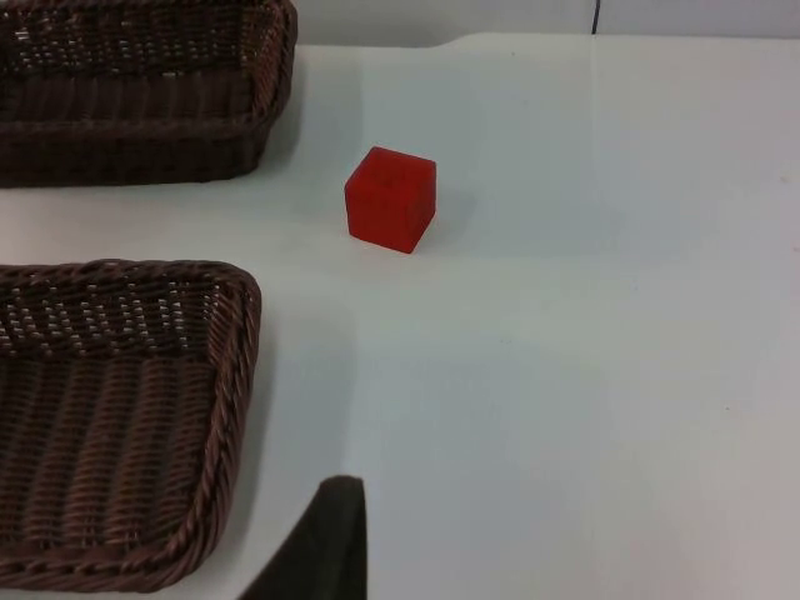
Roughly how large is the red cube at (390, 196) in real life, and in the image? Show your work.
True size ≈ 6.5 cm
Opposite edges: (378, 244), (401, 154)
Size in the image = sqrt((401 - 378)^2 + (244 - 154)^2) = 93 px
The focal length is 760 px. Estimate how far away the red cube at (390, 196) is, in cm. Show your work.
Distance = focal length * true size / size in the image = 760 * 6.5 / 93 = 53.1 cm
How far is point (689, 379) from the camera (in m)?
0.461
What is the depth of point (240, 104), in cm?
63.9
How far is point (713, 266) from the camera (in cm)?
52.0
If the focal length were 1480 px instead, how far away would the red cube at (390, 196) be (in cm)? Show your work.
Distance = focal length * true size / size in the image = 1480 * 6.5 / 93 = 103.4 cm
